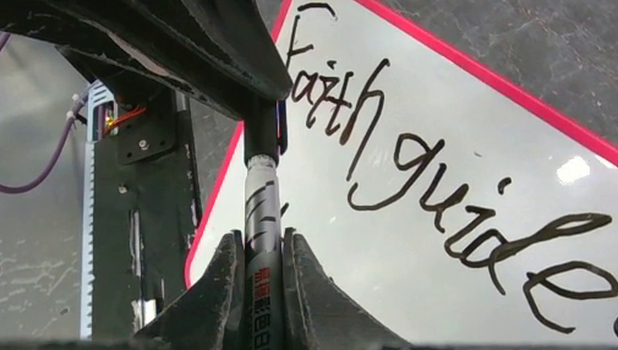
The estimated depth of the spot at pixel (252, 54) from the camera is 16.2 centimeters.
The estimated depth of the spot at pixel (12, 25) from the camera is 12.4 centimeters.
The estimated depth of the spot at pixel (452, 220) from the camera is 26.3 centimeters.
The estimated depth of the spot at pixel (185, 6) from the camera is 13.4 centimeters.
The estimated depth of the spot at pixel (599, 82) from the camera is 46.0 centimeters.
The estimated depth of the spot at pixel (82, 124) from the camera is 61.9 centimeters.
